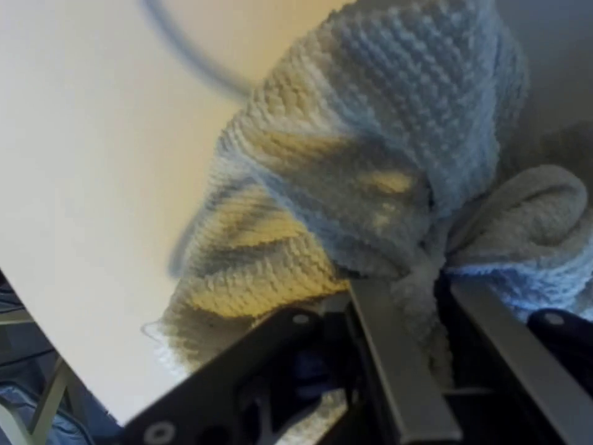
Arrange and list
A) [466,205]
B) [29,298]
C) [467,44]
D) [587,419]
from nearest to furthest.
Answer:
[587,419] → [467,44] → [466,205] → [29,298]

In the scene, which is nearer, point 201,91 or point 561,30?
point 561,30

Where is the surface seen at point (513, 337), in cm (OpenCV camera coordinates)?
(5.0, 2.7, 10.2)

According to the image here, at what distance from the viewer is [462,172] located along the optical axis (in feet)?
0.421

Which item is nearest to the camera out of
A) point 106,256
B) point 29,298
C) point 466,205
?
point 466,205

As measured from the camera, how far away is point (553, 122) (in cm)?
15.3

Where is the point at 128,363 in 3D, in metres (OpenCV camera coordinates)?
(-0.108, 0.091, 0.298)

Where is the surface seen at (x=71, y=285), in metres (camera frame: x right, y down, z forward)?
(-0.136, 0.038, 0.280)

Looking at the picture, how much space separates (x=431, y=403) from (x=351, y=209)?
2.44 inches

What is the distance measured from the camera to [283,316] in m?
0.116

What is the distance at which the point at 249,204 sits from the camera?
0.147 metres

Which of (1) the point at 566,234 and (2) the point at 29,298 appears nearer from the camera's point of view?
(1) the point at 566,234

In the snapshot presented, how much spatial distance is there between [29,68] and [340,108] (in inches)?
6.93

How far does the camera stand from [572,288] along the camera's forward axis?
127 millimetres

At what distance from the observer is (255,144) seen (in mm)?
133

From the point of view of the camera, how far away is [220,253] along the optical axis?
0.155 metres

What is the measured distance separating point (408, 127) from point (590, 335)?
7.0cm

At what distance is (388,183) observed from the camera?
128 millimetres

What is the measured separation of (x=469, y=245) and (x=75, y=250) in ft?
0.733

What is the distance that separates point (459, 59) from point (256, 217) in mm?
76

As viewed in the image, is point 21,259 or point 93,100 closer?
point 93,100

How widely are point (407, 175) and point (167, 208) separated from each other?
0.142 metres

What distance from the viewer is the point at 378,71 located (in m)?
0.117
